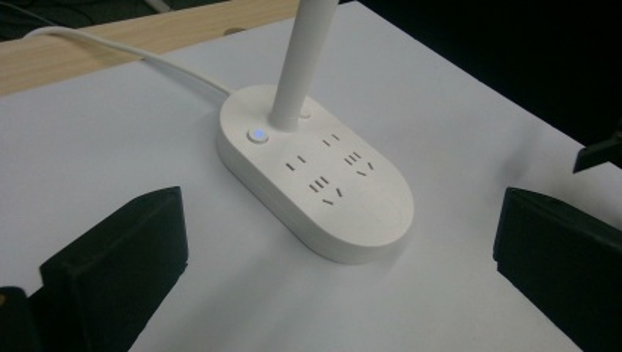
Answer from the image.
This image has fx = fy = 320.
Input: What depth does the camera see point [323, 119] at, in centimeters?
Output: About 28.0 centimeters
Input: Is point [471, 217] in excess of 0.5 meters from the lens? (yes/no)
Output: No
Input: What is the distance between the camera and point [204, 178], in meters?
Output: About 0.244 meters
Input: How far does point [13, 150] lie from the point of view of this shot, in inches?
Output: About 8.5 inches
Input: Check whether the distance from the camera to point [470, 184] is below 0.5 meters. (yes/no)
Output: Yes
